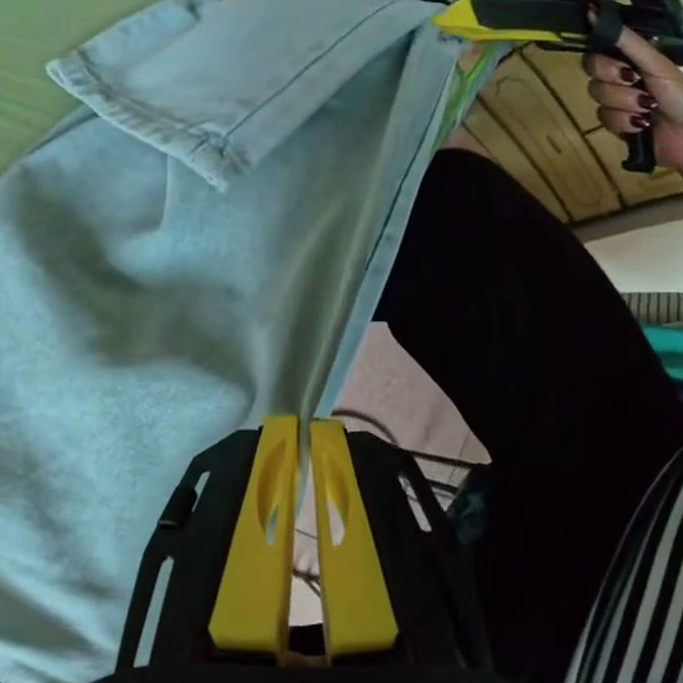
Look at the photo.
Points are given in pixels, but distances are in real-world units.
Any idea how far point 122,444 is from point 444,161? No need to be exact.
47 centimeters
Any idea how far point 547,186 is from point 31,568? No need to be exact.
225 centimeters
Any idea how far point 19,412 is from point 460,333? No need to be exact.
42 centimeters
Relative to point 122,444, how far back does point 547,186 sit? No need to be exact.
148 centimeters
Which of point 444,161 and point 31,568 is the camera farther from?
Point 444,161
